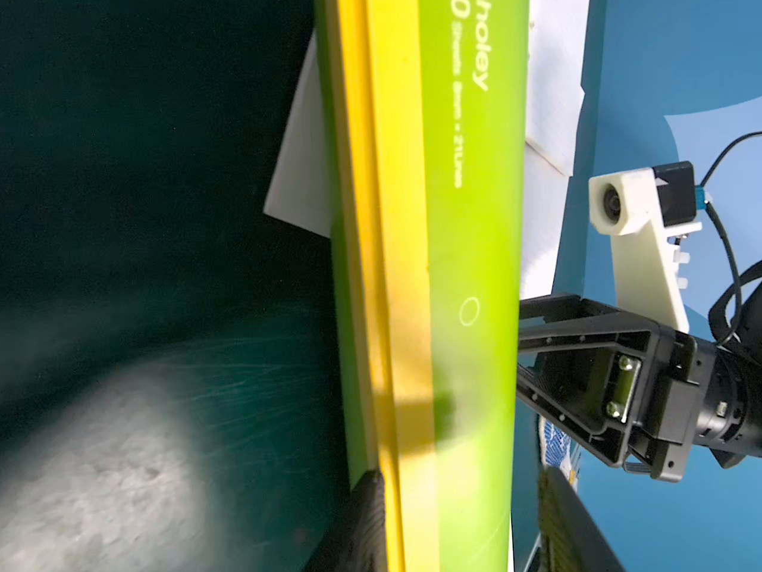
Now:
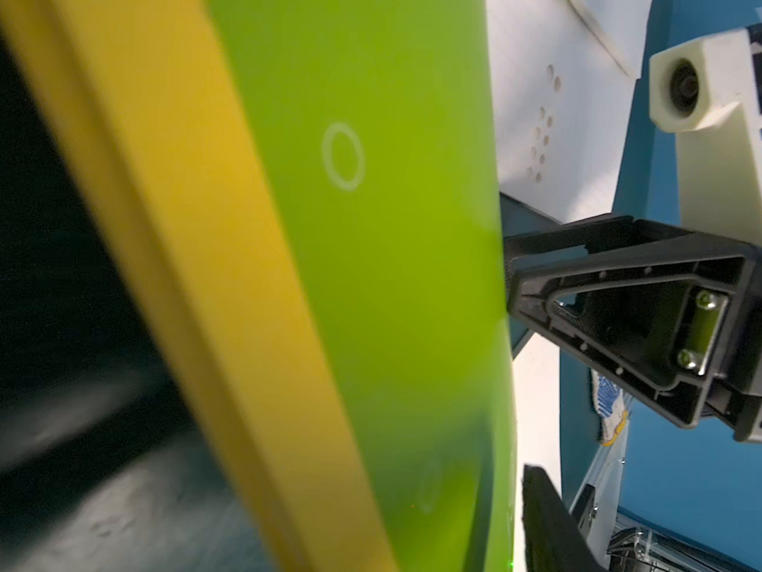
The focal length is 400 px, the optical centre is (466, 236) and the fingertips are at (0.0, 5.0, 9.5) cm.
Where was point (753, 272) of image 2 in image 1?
[658, 343]
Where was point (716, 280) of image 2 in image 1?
[631, 347]
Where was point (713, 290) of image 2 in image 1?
[630, 355]
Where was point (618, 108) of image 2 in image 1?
[556, 199]
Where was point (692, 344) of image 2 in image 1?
[616, 398]
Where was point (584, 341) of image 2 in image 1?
[535, 392]
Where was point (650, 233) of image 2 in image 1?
[591, 310]
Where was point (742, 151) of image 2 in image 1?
[653, 252]
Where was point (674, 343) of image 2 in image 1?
[604, 397]
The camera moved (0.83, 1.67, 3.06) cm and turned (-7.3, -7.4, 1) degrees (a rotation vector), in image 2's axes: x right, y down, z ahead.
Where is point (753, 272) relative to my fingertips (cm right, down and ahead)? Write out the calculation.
Match in image 1: (658, 343)
Lens distortion: small, but non-square pixels can throw off triangulation
Estimated depth ≈ 13.9 cm
Right of the camera ≈ 10.0 cm
Down from the camera ≈ 1.1 cm
From the fingertips = (right, down, depth) - fingertips = (10.0, 1.1, 13.9) - (0.0, 5.0, 9.5) = (10.0, -3.9, 4.4) cm
Is that point where the fingertips would close? no
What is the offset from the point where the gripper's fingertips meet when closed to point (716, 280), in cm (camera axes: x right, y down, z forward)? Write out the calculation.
Match in image 1: (631, 347)
Lens distortion: small, but non-square pixels can throw off triangulation
Estimated depth ≈ 14.4 cm
Right of the camera ≈ 9.0 cm
Down from the camera ≈ 1.4 cm
From the fingertips = (right, down, depth) - fingertips = (9.0, 1.4, 14.4) - (0.0, 5.0, 9.5) = (9.0, -3.6, 4.9) cm
Is that point where the fingertips would close? no
